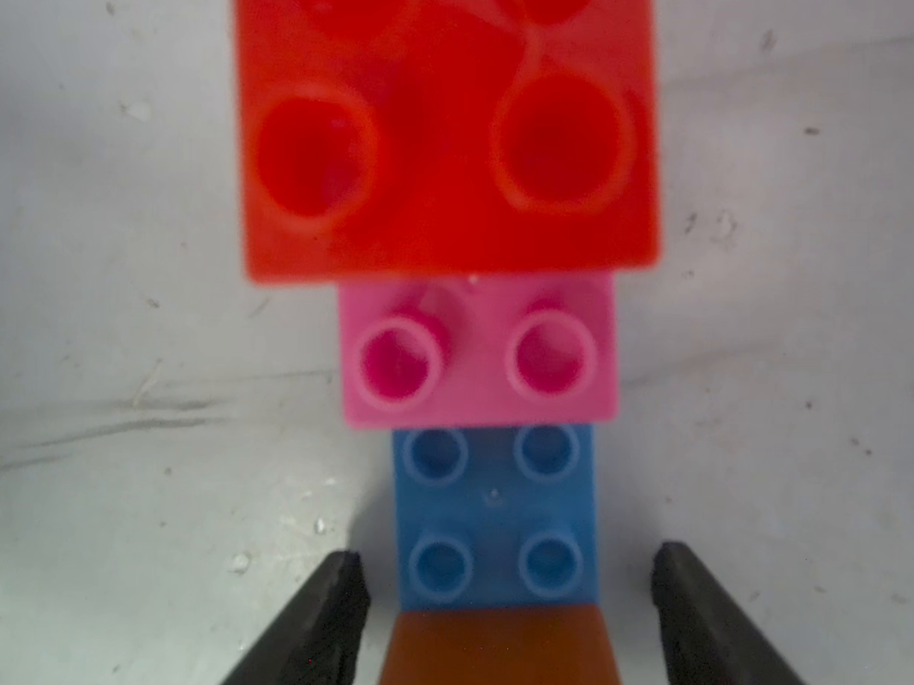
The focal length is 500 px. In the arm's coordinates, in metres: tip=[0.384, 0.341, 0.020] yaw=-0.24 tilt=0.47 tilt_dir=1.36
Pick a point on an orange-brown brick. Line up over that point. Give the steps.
Orange-brown brick: pixel (489, 676)
Going straight down, the gripper lands at: (505, 575)
Gap right in the picture: about -0.002 m
Gap up in the picture: about 0.004 m
Picture right, in the arm's axes = (cos(yaw), sin(yaw)) = (cos(-0.24), sin(-0.24)) = (0.971, -0.238)
Picture up, in the arm's axes = (-sin(yaw), cos(yaw)) = (0.238, 0.971)
Move = gap right * picture right + gap up * picture up = -0.002 * (0.971, -0.238) + 0.004 * (0.238, 0.971) = (-0.001, 0.004) m
Goal = tip + move = (0.384, 0.341) + (-0.001, 0.004) = (0.383, 0.345) m
Length of the move = sqrt((-0.001)^2 + 0.004^2) = 0.004 m
Lined up before moving (within 0.02 m)? 0.004 < 0.02, so yes
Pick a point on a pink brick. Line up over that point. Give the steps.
Pink brick: pixel (493, 349)
Going straight down, the gripper lands at: (505, 575)
Gap right in the picture: about -0.001 m
Gap up in the picture: about 0.044 m
Picture right, in the arm's axes = (cos(yaw), sin(yaw)) = (cos(-0.24), sin(-0.24)) = (0.971, -0.238)
Picture up, in the arm's axes = (-sin(yaw), cos(yaw)) = (0.238, 0.971)
Move = gap right * picture right + gap up * picture up = -0.001 * (0.971, -0.238) + 0.044 * (0.238, 0.971) = (0.010, 0.043) m
Goal = tip + move = (0.384, 0.341) + (0.010, 0.043) = (0.394, 0.384) m
Length of the move = sqrt(0.010^2 + 0.043^2) = 0.044 m
Lined up before moving (within 0.02 m)? 0.044 >= 0.02, so no
